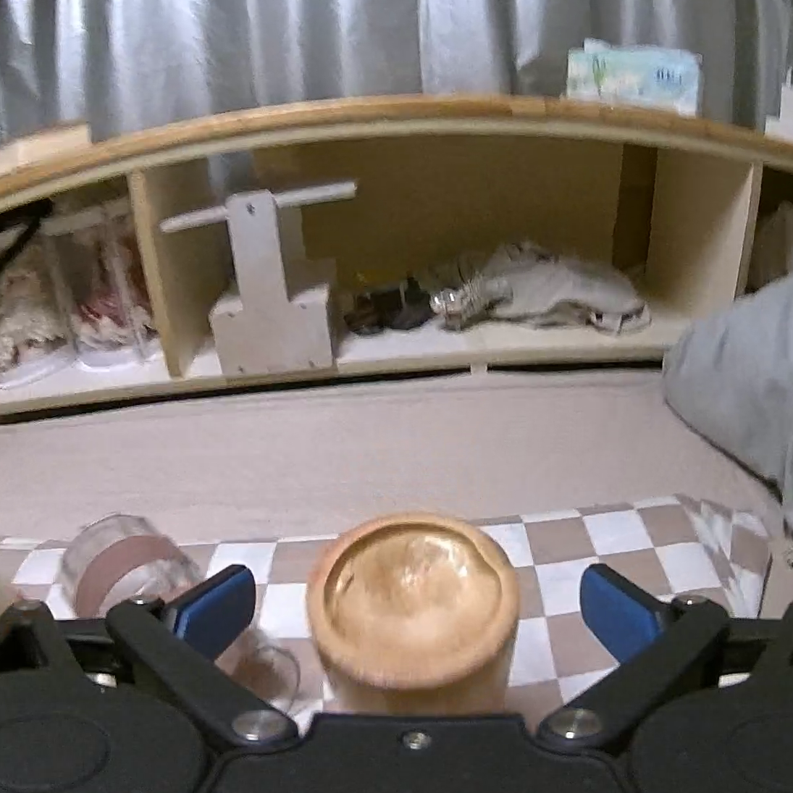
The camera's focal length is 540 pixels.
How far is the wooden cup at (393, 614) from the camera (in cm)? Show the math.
True size ~ 6.4 cm
Edge pixels: (308, 614), (518, 614)
Size in the image = 518 - 308 = 210 px
Distance = focal length * true size / size in the image = 540 * 6.4 / 210 = 16.5 cm
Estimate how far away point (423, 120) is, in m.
0.455
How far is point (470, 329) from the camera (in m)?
0.652
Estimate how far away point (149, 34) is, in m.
0.577
